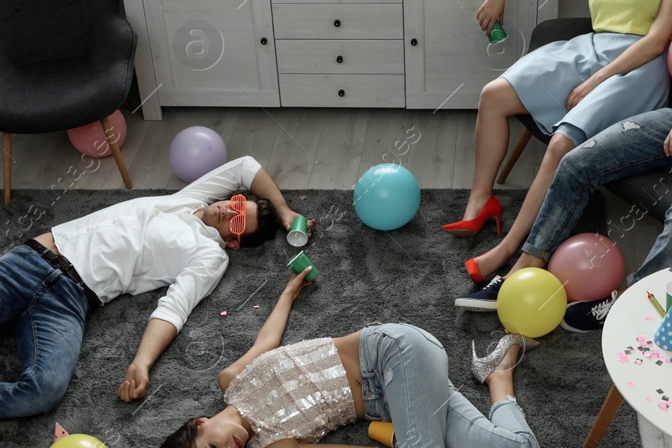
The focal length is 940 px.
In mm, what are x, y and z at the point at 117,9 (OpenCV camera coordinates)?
(-829, -815, 3552)

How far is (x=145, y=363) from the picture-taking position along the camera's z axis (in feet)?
8.42

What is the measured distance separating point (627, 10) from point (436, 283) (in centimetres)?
107

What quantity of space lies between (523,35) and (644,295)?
1476 millimetres

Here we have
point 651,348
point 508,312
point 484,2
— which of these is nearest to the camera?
point 651,348

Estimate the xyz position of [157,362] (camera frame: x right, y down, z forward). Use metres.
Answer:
(-0.50, 0.39, 2.64)

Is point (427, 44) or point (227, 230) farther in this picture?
point (427, 44)

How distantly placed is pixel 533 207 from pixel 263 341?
0.93m

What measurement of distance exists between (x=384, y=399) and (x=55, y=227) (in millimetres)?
1163

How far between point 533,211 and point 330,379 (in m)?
0.94

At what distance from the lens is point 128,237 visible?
280 centimetres

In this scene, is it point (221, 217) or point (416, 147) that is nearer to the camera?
point (221, 217)

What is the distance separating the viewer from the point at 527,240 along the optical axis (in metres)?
2.78

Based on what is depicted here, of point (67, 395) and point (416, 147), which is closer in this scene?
point (67, 395)

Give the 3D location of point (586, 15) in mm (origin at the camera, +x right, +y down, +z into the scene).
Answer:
(990, -823, 3665)

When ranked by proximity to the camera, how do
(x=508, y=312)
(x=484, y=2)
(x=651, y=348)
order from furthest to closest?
(x=484, y=2) > (x=508, y=312) > (x=651, y=348)

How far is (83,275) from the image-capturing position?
275 cm

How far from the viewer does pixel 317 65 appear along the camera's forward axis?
143 inches

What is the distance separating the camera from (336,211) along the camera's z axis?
10.5 feet

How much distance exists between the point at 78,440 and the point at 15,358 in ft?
2.00

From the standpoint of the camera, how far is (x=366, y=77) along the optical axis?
3.63 metres

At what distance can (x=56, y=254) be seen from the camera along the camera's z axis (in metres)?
2.75

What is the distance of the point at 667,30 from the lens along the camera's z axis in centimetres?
287
